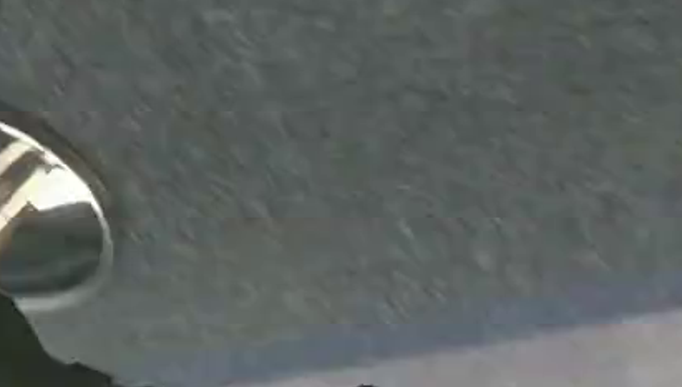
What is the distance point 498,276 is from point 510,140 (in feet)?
0.881

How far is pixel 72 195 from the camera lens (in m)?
1.174

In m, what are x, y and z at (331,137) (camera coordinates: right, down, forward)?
(-0.011, -0.079, 1.066)

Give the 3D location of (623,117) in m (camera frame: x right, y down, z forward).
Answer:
(0.405, -0.112, 1.002)

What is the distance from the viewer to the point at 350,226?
45.49 inches

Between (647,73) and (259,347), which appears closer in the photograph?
(647,73)

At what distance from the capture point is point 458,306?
48.72 inches

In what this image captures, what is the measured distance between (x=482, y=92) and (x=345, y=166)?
0.233 m

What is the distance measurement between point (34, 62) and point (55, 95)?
50 mm

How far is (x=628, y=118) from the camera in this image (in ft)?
3.293

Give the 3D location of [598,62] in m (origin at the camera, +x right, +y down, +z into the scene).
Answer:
(0.348, -0.178, 0.955)

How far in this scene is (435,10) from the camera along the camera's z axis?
93.8cm

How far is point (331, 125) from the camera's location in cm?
105.4

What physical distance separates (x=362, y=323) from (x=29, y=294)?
56.3cm

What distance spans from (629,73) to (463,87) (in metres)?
0.229

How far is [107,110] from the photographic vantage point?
1063 millimetres

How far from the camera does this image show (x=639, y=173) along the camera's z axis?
3.466 feet

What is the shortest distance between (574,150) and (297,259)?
1.574 feet

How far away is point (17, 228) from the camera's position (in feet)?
3.982
